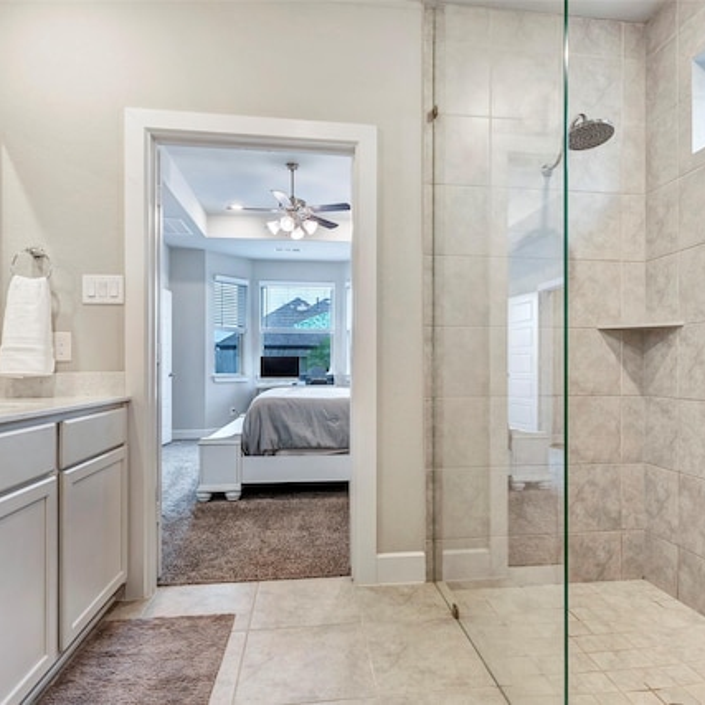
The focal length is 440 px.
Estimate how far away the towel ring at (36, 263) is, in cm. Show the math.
Opposite edges: (10, 265), (51, 265)
Actual size: about 17.5 cm
Size in pixels = 51 - 10 = 41 px
Distance = focal length * actual size / size in pixels = 440 * 17.5 / 41 = 187.8 cm
